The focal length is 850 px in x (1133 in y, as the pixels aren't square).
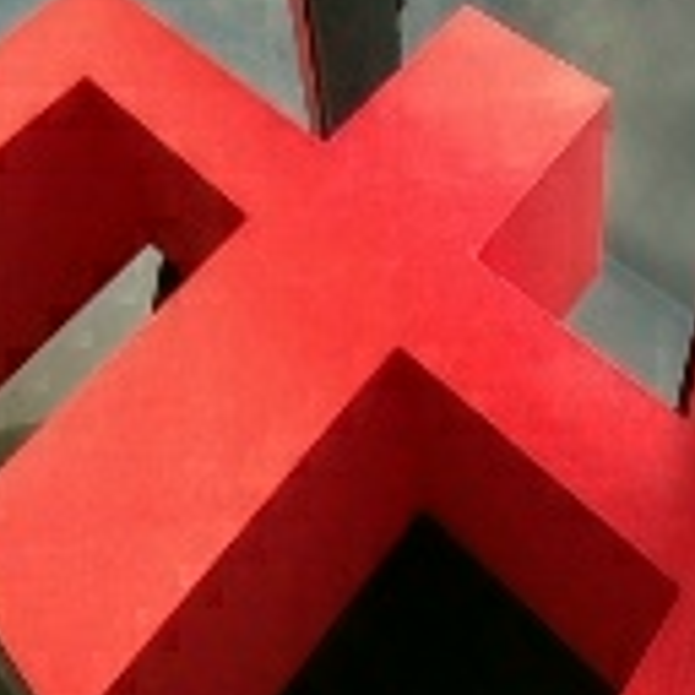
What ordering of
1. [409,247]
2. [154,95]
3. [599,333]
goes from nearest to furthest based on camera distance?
[409,247], [154,95], [599,333]

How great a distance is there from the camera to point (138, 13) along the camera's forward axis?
15.8 centimetres

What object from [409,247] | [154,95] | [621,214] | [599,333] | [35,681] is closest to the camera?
[35,681]

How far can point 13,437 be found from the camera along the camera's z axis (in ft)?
0.570

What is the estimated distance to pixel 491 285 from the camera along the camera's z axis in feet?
0.374

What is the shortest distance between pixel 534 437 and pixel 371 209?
3.9cm

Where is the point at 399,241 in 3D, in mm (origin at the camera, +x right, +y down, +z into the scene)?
(8, -11, 121)

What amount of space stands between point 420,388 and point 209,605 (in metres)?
0.033

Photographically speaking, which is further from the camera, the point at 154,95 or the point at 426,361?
the point at 154,95

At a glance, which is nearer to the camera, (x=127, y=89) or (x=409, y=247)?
(x=409, y=247)

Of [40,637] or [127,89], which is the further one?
[127,89]

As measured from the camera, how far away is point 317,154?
0.133 metres

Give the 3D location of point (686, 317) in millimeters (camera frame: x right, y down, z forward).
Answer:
(209, -14, 501)

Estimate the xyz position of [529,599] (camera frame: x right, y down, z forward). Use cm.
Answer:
(2.6, 2.7, 11.7)

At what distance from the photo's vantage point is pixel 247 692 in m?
0.116

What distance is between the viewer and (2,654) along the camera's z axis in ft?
0.311

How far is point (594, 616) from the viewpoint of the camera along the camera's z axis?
0.344ft

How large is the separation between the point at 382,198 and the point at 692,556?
0.196 ft

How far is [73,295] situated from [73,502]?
0.206 ft

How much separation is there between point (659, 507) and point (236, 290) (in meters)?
0.062

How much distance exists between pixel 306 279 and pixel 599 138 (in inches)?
2.00

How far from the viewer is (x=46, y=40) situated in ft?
0.517

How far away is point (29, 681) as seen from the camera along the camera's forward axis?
0.319 ft
